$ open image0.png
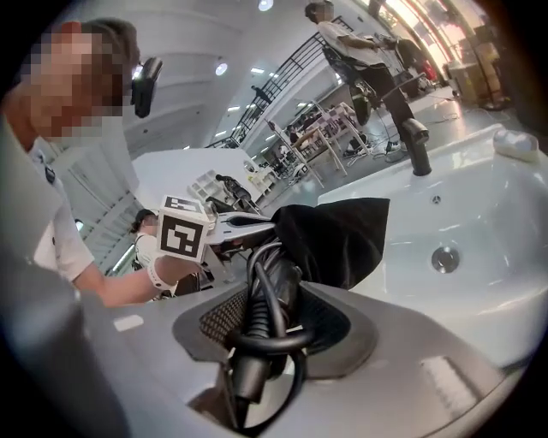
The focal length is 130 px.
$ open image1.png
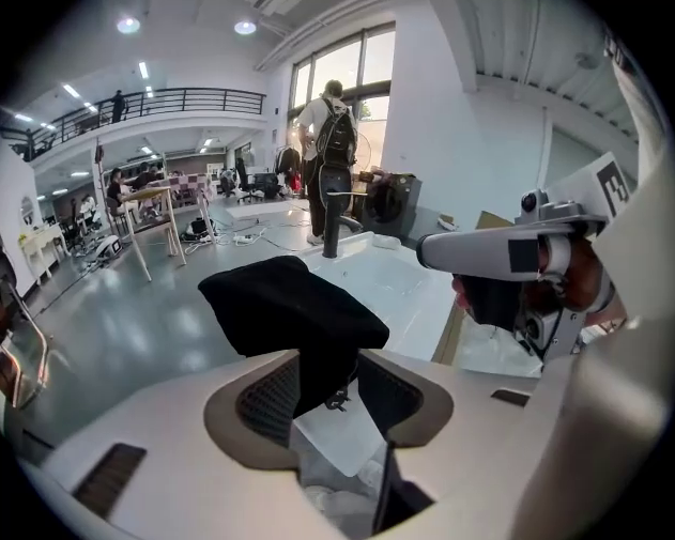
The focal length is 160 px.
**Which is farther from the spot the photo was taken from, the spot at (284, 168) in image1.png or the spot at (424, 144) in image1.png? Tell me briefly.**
the spot at (284, 168) in image1.png

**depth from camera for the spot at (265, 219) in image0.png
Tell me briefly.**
0.26 meters from the camera.

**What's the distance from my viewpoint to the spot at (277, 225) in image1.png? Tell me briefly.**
Maybe 2.21 meters.

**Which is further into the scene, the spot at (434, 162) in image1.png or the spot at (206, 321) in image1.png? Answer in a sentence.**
That would be the spot at (434, 162) in image1.png.

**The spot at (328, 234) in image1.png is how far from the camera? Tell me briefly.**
Estimated at 0.42 meters.

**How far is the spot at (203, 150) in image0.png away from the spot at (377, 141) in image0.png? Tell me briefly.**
approx 4.75 meters

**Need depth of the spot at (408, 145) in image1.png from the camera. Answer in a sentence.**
It's 2.04 meters away.

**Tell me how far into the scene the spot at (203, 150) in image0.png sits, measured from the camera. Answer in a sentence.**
The depth is 3.81 meters.

